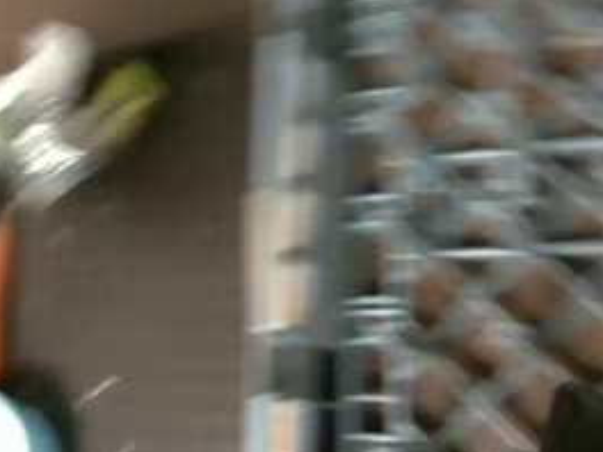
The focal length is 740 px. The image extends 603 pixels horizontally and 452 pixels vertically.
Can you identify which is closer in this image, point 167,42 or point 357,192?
point 357,192

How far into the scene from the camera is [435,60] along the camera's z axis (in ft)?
1.49

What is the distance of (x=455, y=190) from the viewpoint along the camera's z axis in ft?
1.41

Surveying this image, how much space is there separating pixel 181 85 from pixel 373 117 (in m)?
0.16

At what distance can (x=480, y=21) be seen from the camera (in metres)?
0.45

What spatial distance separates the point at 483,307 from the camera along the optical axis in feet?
1.35

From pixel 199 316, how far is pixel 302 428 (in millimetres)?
140

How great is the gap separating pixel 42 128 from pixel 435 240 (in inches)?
12.83

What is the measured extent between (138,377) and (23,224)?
17.5 centimetres

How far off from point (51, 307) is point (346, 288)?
9.69 inches

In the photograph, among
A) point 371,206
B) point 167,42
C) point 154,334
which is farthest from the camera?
point 167,42

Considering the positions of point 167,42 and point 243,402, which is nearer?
point 243,402

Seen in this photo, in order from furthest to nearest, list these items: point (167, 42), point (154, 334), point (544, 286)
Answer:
point (167, 42)
point (154, 334)
point (544, 286)

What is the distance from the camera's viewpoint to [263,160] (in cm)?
49.8

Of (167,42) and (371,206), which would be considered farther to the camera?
(167,42)

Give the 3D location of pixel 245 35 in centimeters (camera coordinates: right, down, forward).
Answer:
(-4.1, -13.9, 53.1)

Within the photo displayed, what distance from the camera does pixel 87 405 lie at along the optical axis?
51.2cm

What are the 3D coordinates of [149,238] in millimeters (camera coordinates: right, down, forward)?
(-110, 9, 524)

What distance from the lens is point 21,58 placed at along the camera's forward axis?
0.64m

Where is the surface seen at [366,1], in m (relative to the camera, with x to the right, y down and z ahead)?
(0.041, -0.145, 0.478)

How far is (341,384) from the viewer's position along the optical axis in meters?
0.42

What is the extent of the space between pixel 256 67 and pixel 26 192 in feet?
0.74

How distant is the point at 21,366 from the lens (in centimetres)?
54.7
